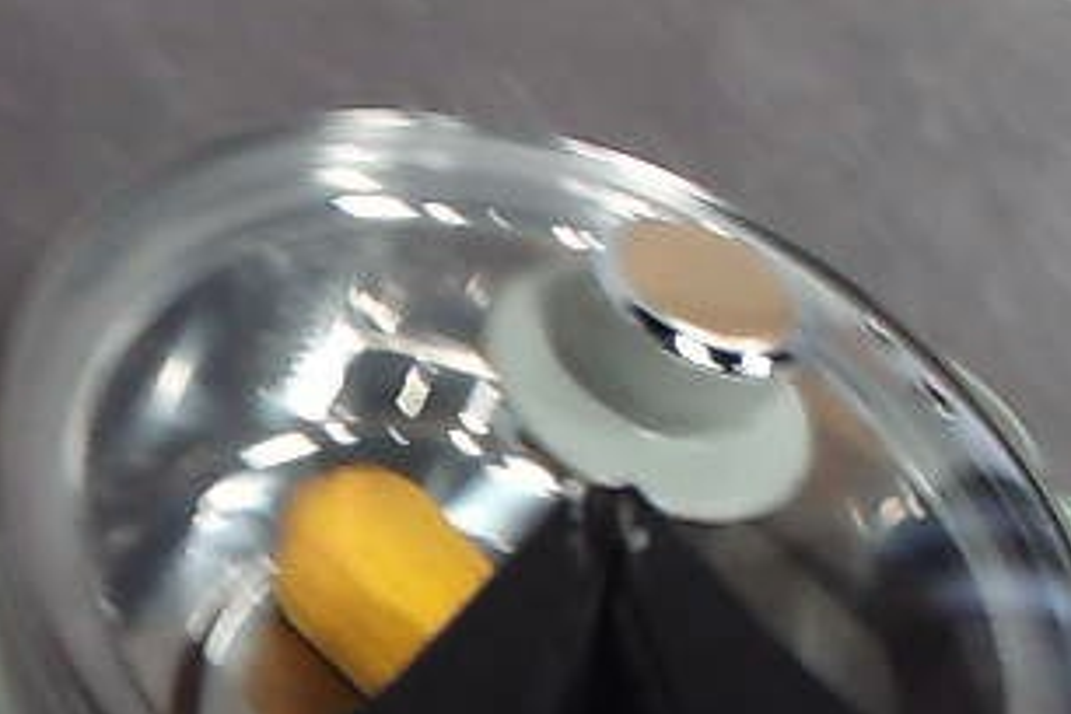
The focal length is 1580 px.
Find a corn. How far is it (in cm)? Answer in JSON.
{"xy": [376, 568], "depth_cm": 36.4}
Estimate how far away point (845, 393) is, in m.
0.405
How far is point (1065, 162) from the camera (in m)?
0.880
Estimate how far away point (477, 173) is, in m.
0.406
